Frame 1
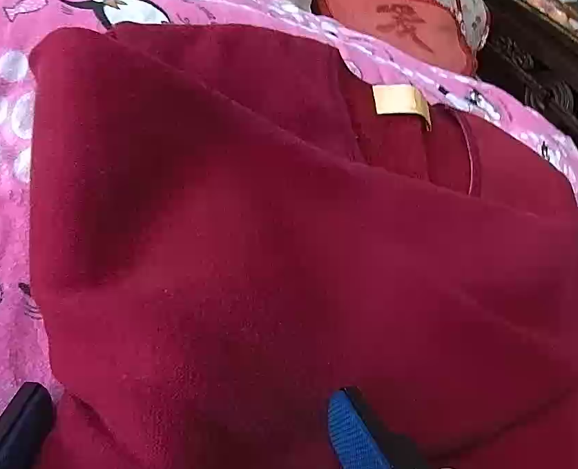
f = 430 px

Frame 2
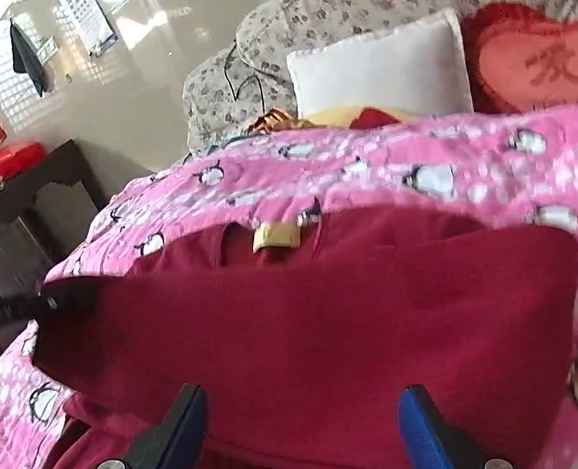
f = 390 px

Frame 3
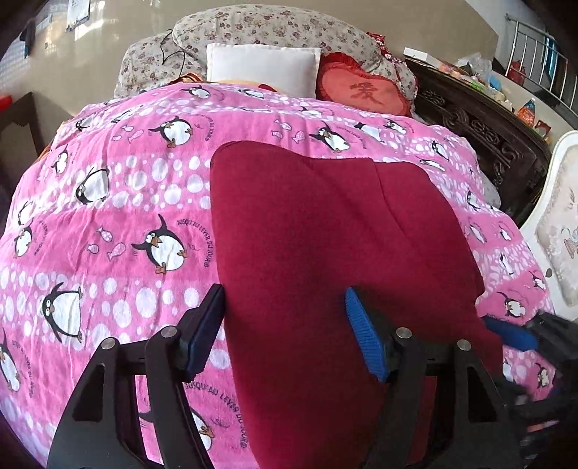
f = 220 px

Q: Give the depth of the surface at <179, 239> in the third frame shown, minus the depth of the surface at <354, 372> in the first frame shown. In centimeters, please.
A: 5.2
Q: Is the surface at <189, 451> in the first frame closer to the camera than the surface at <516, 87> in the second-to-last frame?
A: yep
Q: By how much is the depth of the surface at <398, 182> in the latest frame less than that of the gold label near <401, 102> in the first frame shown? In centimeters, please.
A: 7.6
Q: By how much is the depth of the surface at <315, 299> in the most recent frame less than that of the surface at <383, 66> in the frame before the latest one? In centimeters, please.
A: 63.1
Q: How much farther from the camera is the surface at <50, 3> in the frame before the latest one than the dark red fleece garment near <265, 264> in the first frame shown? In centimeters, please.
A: 121.6
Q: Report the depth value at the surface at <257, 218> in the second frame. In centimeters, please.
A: 36.5
